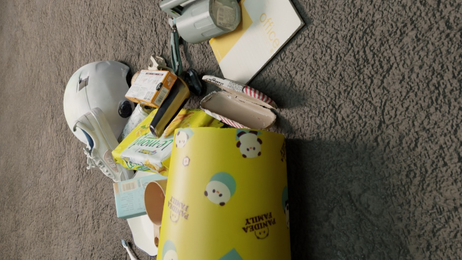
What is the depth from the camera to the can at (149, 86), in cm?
109.4
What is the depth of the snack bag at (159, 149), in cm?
96.9
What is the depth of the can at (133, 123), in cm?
114.3
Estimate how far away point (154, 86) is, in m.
0.980
